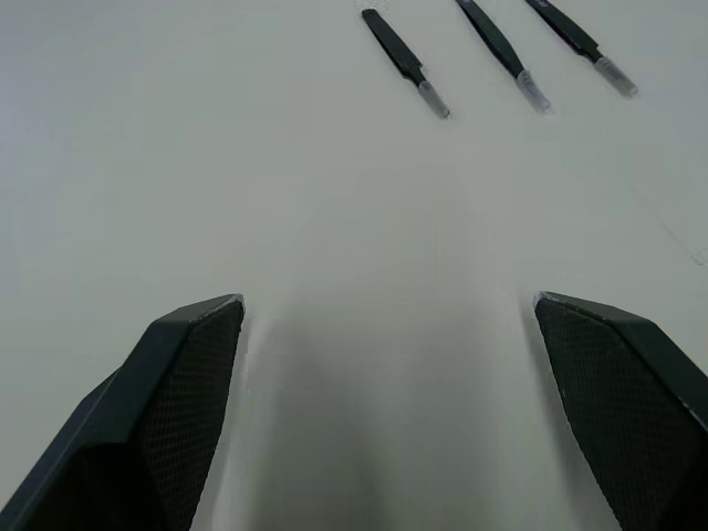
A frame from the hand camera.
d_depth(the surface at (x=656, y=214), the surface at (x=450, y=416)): 2.6 cm
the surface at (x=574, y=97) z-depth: 15.4 cm
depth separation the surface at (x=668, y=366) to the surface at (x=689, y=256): 5.3 cm
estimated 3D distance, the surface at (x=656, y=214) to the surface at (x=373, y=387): 9.6 cm
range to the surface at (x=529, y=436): 9.4 cm
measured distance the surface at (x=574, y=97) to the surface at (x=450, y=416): 12.3 cm
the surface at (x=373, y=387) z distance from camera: 10.2 cm
